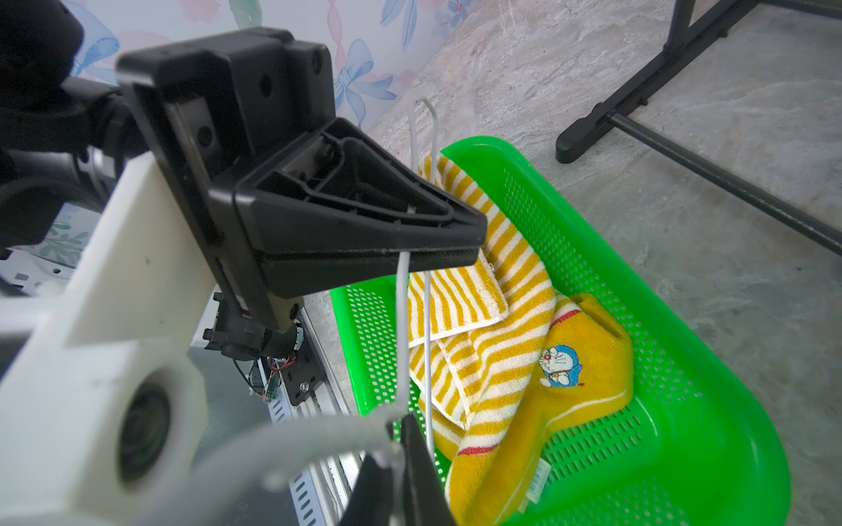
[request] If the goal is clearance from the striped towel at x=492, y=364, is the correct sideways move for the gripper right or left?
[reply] Left.
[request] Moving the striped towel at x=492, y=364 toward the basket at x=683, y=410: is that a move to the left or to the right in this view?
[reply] Right.
